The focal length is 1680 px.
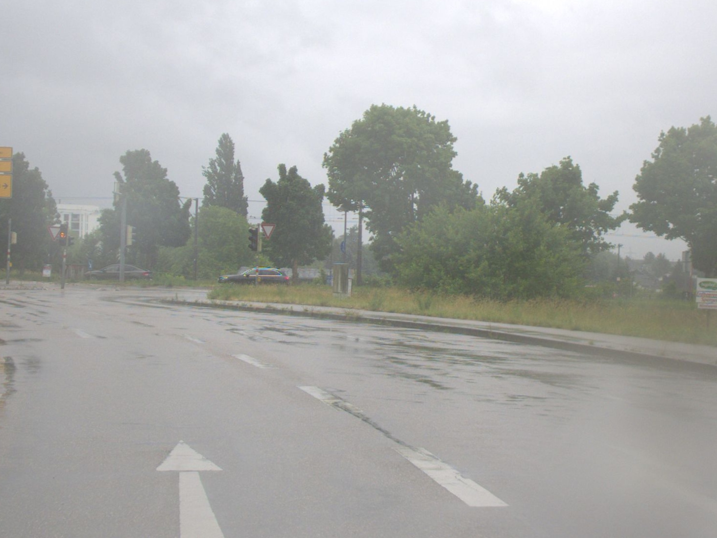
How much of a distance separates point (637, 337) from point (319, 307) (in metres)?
22.6

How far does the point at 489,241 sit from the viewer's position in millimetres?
73258

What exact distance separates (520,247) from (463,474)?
6004 cm

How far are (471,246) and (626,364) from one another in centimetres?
4439

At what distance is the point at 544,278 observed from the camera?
72113 millimetres

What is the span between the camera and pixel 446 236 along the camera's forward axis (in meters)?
74.2

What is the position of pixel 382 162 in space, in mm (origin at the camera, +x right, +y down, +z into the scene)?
(1121, -4998, 79697)

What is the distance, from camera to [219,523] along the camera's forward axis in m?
9.96

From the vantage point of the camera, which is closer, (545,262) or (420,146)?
(545,262)

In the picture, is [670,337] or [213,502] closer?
[213,502]

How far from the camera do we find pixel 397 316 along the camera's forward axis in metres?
47.5

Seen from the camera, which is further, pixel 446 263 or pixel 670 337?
pixel 446 263

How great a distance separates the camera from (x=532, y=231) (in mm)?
72590

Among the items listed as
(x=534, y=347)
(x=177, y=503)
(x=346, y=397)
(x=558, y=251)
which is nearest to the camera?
(x=177, y=503)

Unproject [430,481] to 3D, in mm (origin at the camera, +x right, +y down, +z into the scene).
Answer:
(511, 1493, 11899)

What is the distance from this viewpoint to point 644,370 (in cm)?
2719

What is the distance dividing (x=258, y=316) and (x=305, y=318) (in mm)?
4989

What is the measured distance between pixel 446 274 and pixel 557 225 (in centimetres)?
528

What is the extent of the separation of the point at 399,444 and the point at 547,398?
5.59 meters

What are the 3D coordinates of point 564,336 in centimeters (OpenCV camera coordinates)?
(432, 141, 3523)

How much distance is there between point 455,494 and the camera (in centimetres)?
1136

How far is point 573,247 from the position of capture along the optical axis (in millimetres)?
74365

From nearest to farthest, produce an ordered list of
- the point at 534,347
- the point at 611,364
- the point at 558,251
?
1. the point at 611,364
2. the point at 534,347
3. the point at 558,251
